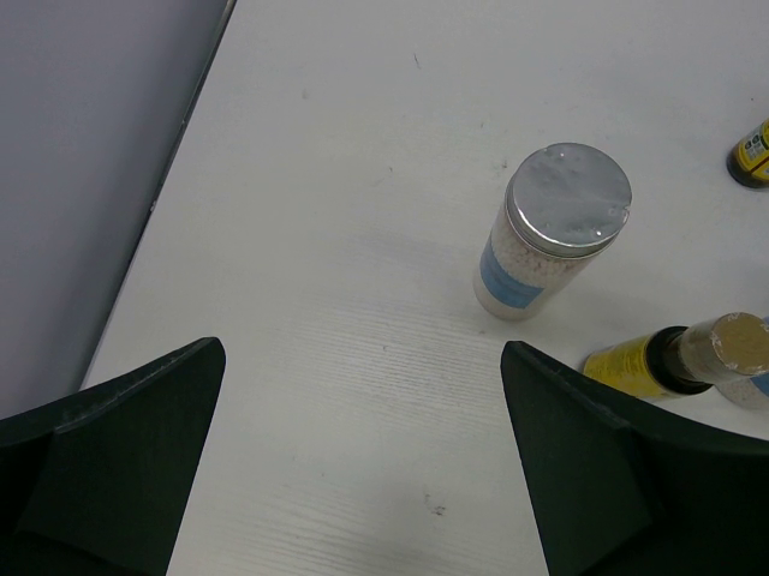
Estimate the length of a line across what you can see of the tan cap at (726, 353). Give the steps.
Physical span ~ 2.7 cm
Endpoints: (718, 318), (733, 381)
Apparent span = sqrt((733 - 718)**2 + (381 - 318)**2) = 65 px
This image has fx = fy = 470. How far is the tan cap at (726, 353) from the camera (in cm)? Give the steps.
Distance from the camera = focal length * physical span / apparent span = 470 * 2.7 / 65 = 19.5 cm
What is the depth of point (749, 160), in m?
0.356
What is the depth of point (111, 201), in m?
0.414
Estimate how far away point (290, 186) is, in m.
0.398
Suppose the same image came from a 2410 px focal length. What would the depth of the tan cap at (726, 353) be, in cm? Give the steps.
Distance from the camera = focal length * physical span / apparent span = 2410 * 2.7 / 65 = 100.1 cm
